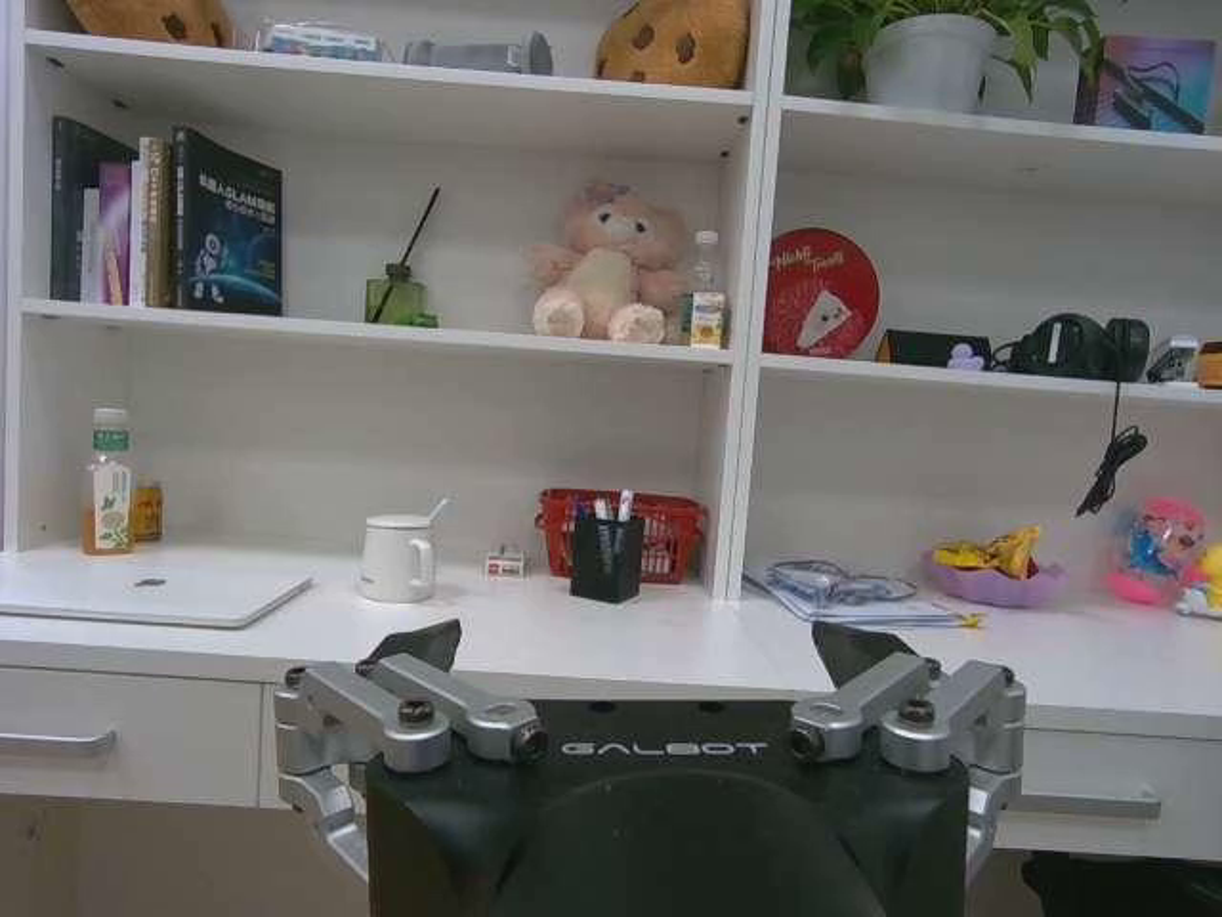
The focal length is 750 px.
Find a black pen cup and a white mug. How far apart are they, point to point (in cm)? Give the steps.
Black pen cup: pixel (608, 554), depth ≈ 98.3 cm
White mug: pixel (398, 558), depth ≈ 90.4 cm
Difference in the image plane ≈ 25.5 cm
Depth difference = 98.3 − 90.4 = 7.9 cm
Total distance = √(difference in the image plane² + depth difference²) = √(25.5² + 7.9²) = 26.7 cm
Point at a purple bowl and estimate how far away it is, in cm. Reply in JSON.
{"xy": [991, 575], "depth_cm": 109.2}
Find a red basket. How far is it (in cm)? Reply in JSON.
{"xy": [659, 537], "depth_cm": 110.4}
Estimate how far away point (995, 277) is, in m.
1.256
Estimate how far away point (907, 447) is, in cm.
127.3
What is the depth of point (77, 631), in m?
0.723
